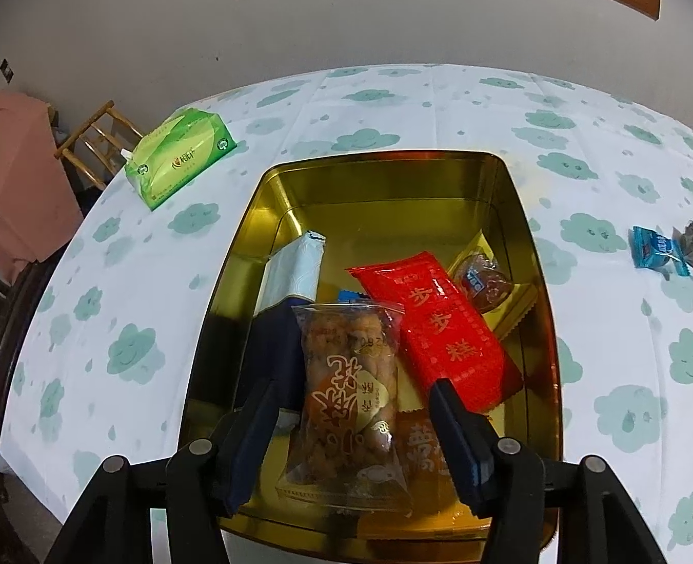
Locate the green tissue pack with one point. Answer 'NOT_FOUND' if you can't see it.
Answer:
x=181, y=161
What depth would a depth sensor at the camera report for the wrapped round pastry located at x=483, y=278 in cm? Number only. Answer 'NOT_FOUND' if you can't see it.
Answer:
16.3
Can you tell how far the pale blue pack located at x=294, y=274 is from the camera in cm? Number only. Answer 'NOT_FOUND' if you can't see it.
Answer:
17.3
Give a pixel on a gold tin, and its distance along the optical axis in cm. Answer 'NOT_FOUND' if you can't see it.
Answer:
x=514, y=203, 16.8 cm
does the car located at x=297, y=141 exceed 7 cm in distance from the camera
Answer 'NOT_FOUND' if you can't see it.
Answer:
NOT_FOUND
